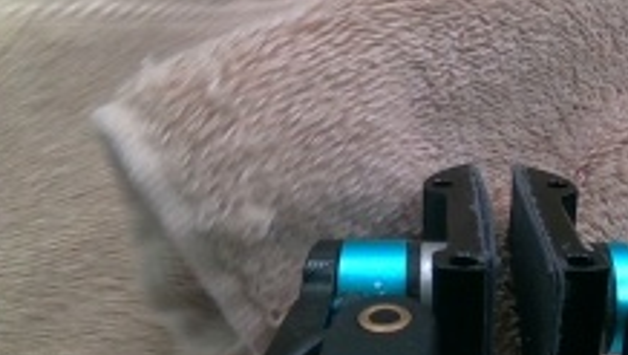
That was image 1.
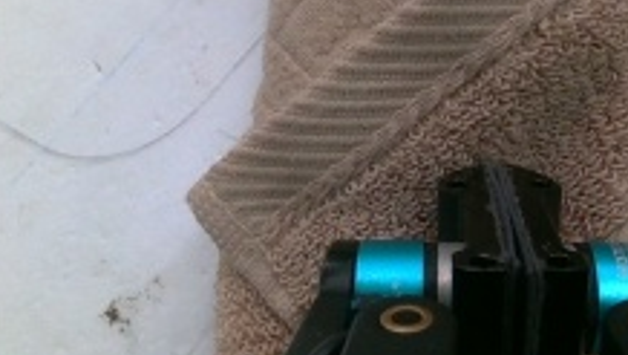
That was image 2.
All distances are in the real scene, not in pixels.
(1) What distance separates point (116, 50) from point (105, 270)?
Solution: about 5.3 centimeters
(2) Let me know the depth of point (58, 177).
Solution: about 14.7 centimeters
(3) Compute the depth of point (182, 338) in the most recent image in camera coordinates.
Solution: about 12.6 centimeters
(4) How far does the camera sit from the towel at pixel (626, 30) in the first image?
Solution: about 12.5 centimeters
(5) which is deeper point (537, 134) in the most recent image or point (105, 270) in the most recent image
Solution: point (105, 270) in the most recent image
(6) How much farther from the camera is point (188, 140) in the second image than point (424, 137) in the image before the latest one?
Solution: 2.4 centimeters
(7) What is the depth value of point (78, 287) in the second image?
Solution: about 13.5 centimeters
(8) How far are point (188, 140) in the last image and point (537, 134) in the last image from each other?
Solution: about 7.7 centimeters
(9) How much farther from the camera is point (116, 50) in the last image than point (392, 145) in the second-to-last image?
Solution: 4.2 centimeters
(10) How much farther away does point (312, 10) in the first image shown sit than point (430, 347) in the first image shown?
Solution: about 5.6 centimeters
